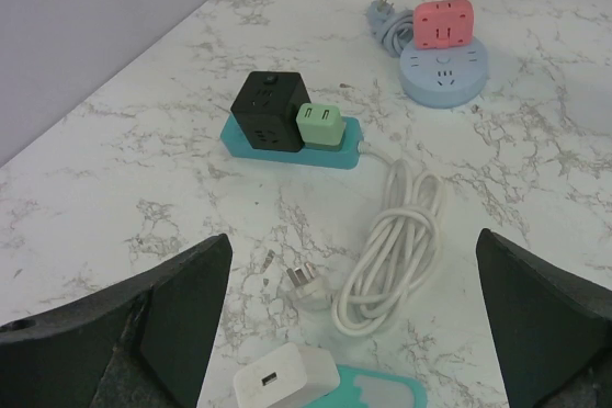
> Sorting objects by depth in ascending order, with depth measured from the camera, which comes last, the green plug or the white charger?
the green plug
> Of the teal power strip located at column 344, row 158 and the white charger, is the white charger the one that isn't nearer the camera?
no
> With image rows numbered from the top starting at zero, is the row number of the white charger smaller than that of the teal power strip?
no
